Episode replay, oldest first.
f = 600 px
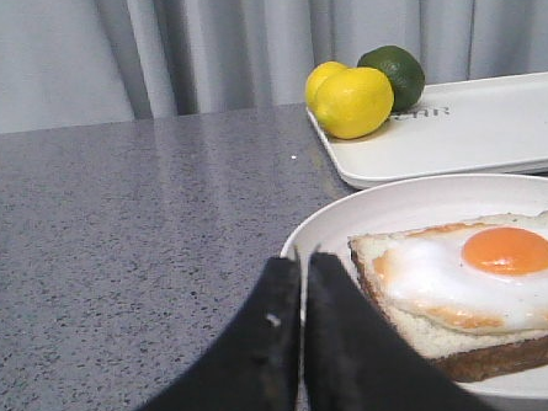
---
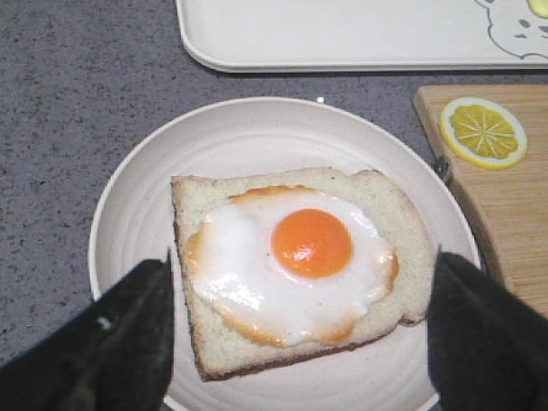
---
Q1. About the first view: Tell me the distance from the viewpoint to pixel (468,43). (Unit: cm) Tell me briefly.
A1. In camera coordinates, pixel (468,43) has a depth of 71 centimeters.

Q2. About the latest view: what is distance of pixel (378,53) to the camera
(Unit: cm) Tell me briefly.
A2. Pixel (378,53) lies at roughly 44 centimeters from the camera.

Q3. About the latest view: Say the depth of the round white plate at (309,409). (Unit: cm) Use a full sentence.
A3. The round white plate at (309,409) appears at a camera distance of 29 centimeters.

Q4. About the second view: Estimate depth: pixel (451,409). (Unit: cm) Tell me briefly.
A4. Pixel (451,409) lies at roughly 11 centimeters from the camera.

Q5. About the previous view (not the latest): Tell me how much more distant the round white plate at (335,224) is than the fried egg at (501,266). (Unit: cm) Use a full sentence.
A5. Relative to the fried egg at (501,266), the round white plate at (335,224) is further back by 8 centimeters.

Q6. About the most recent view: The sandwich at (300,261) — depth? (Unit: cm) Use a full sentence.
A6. Relative to the camera, the sandwich at (300,261) sits at a depth of 30 centimeters.

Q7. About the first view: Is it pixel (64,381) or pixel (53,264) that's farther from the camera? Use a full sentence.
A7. In terms of distance to the camera, between pixel (64,381) and pixel (53,264) the larger belongs to pixel (53,264).

